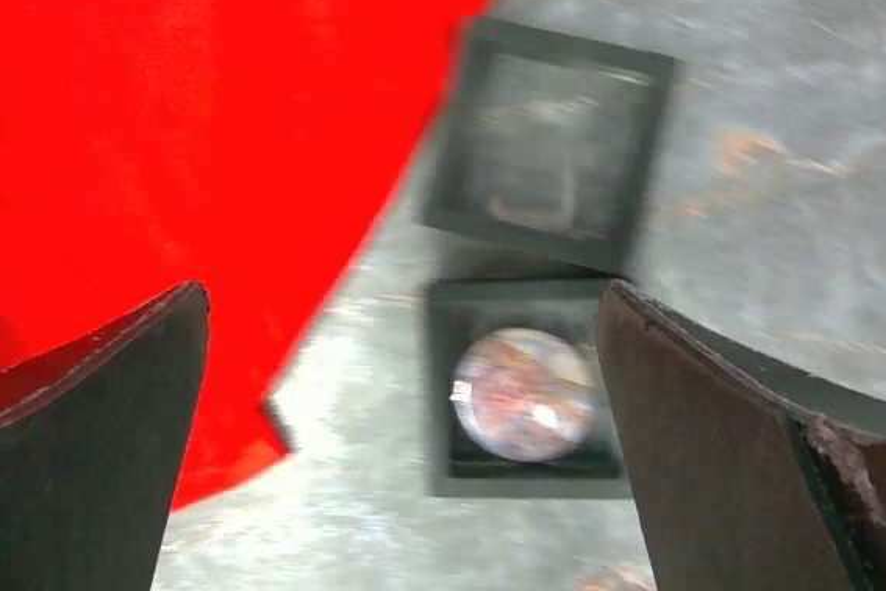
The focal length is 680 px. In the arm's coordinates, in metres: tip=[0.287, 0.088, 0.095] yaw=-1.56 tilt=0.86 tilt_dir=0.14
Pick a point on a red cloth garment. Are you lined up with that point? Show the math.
Red cloth garment: pixel (100, 42)
Spot straight below the gripper: (441, 255)
Gap right in the picture ≈ -0.126 m
Gap up in the picture ≈ 0.077 m
Picture right, in the arm's axes = (cos(yaw), sin(yaw)) = (cos(-1.56), sin(-1.56)) = (0.011, -1.000)
Picture up, in the arm's axes = (-sin(yaw), cos(yaw)) = (1.000, 0.011)
Move = gap right · picture right + gap up · picture up = -0.126 · (0.011, -1.000) + 0.077 · (1.000, 0.011) = (0.076, 0.127) m
Target = tip + move = (0.287, 0.088) + (0.076, 0.127) = (0.363, 0.215) m
Distance to move = √(0.076² + 0.127²) = 0.148 m
Lined up (within 0.02 m)? 0.148 ≥ 0.02, so no
